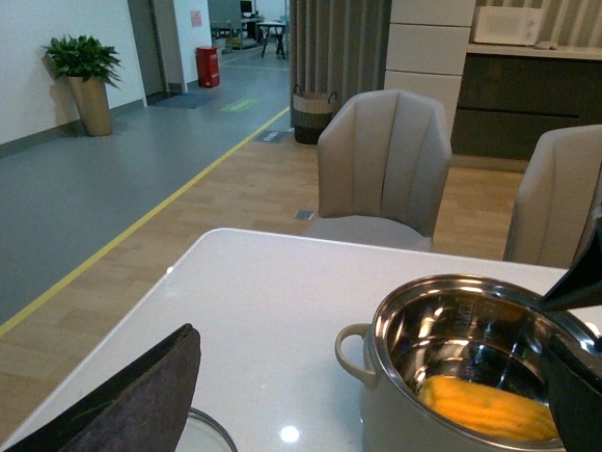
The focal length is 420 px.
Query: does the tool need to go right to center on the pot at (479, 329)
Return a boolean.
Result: true
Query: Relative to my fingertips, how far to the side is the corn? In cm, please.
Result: Close to 13.3 centimeters right.
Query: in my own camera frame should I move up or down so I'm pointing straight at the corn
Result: Down, in the image.
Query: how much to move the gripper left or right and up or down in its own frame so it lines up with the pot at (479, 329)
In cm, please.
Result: Shift 17.3 centimeters right and 26.2 centimeters down.
